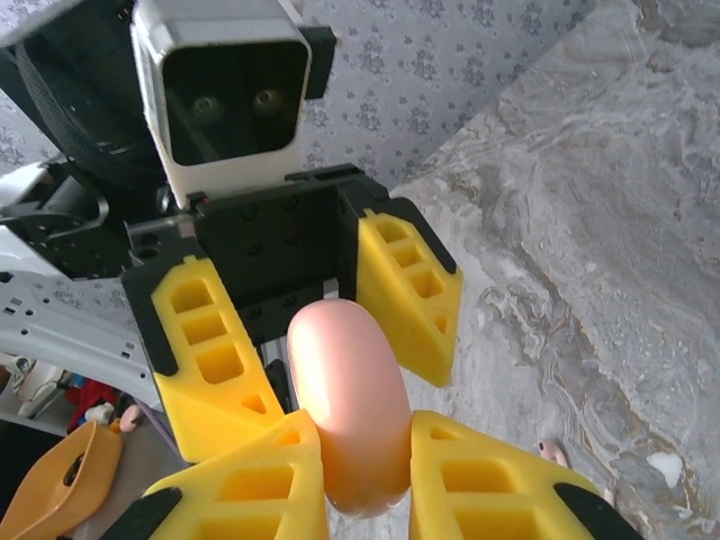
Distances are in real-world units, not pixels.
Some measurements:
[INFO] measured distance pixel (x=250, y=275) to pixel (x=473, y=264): 0.373m
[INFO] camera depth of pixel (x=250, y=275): 0.173m
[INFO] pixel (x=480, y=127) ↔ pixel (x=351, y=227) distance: 0.554m
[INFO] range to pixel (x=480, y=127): 0.649m
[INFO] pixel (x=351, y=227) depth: 0.162m
